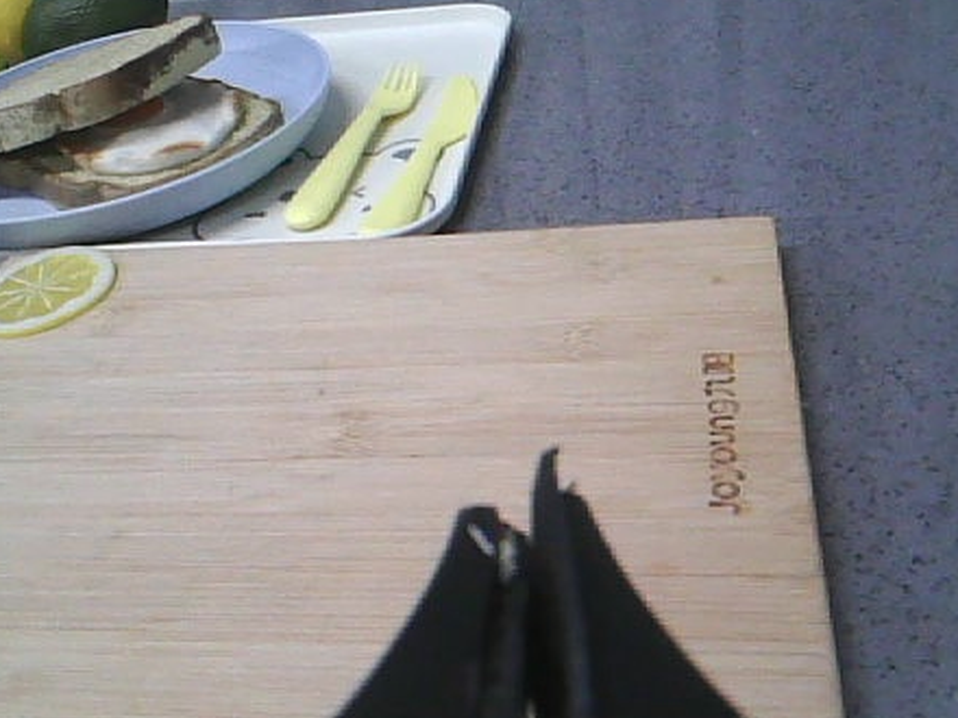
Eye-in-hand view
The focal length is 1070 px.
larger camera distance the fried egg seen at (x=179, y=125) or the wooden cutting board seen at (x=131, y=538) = the fried egg
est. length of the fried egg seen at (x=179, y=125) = 82 millimetres
